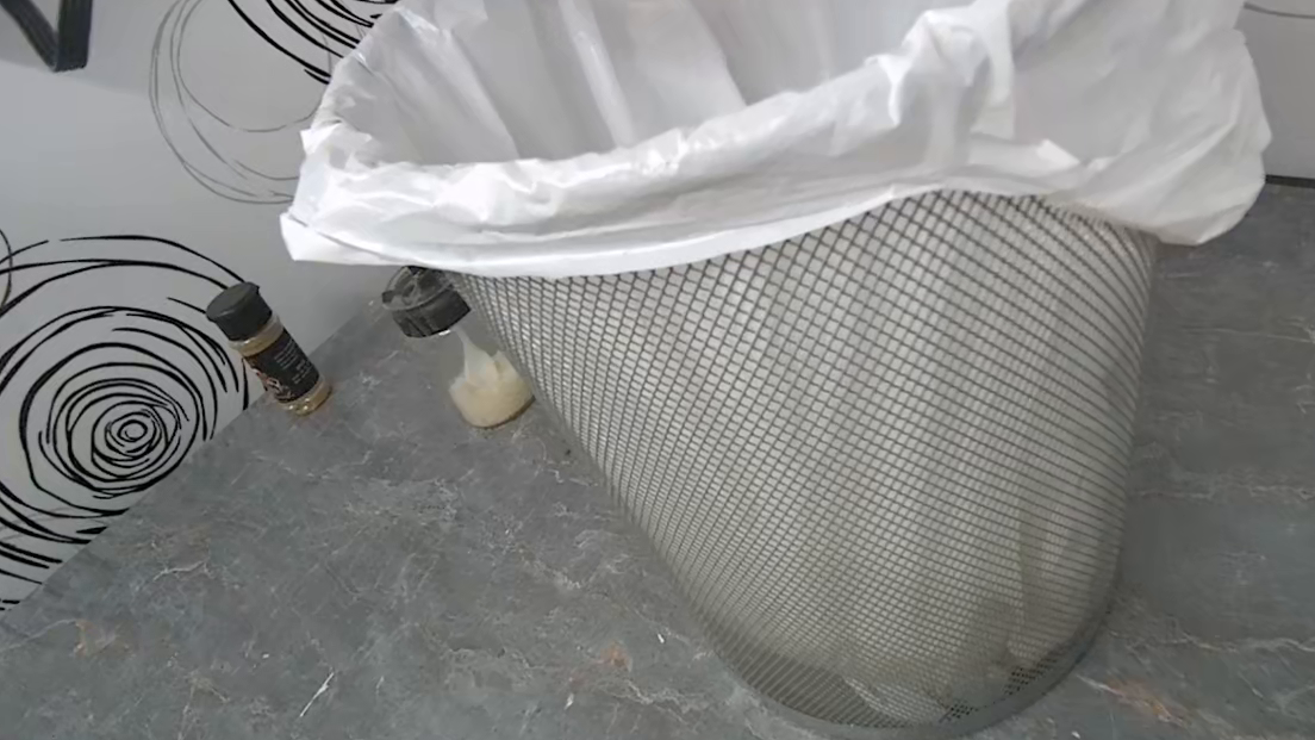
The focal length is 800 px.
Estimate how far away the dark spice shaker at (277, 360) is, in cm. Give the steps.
Actual size: about 11.4 cm
Edge pixels: (223, 290), (316, 409)
Size in the image = sqrt((316 - 223)^2 + (409 - 290)^2) = 151 px
Distance from the camera = focal length * actual size / size in the image = 800 * 11.4 / 151 = 60.4 cm
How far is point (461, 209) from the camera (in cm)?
15.6
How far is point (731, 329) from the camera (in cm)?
17.8
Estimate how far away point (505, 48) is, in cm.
30.9
